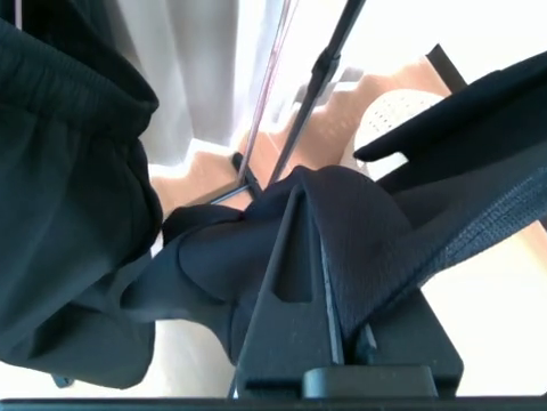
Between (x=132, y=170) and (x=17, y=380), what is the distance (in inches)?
43.58

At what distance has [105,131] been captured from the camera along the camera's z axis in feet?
0.865

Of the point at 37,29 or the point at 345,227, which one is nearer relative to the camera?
the point at 345,227

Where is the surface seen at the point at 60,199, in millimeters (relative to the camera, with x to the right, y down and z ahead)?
(-131, -4, 238)

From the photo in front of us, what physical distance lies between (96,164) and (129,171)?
1.23 inches

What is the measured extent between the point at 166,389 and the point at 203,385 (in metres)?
0.101

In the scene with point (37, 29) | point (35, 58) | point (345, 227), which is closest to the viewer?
point (345, 227)

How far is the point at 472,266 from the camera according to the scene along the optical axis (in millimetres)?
1286

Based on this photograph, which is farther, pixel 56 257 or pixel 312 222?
pixel 56 257

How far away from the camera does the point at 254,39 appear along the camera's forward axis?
81.7cm

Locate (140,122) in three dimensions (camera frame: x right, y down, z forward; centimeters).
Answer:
(-10.2, -6.4, 29.2)

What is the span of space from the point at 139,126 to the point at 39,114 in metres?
0.080

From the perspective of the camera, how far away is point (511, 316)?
4.069ft

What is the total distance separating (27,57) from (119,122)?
74mm

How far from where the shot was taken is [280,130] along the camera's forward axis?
136.9 cm

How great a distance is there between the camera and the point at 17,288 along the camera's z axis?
0.699ft

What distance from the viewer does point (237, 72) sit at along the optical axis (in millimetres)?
920

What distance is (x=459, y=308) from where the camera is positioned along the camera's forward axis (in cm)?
123.0

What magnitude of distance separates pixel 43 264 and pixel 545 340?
1.553 metres

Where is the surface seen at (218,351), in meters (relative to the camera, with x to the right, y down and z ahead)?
(-0.163, 0.434, 1.122)

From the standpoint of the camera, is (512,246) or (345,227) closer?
(345,227)

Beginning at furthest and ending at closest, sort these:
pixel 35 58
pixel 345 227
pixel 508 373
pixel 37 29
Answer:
pixel 508 373 → pixel 37 29 → pixel 35 58 → pixel 345 227

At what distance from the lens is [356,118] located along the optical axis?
1415 millimetres
